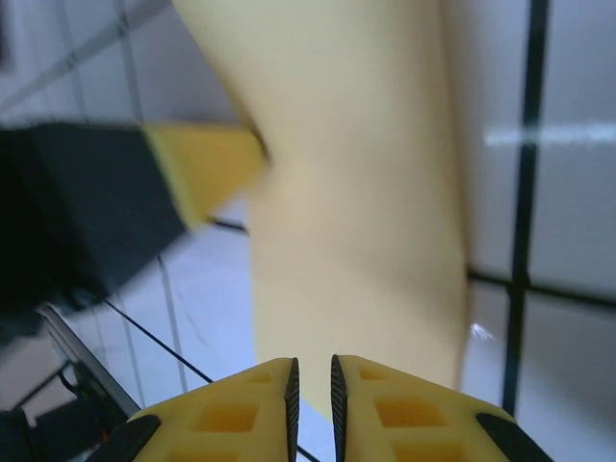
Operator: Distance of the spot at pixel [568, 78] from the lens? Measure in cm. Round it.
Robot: 7
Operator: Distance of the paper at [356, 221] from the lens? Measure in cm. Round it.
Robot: 12
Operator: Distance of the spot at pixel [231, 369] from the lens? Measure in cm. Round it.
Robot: 20
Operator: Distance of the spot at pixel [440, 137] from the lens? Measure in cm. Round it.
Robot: 9
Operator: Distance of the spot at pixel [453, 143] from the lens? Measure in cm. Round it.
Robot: 9
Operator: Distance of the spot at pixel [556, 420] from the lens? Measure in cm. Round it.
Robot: 9
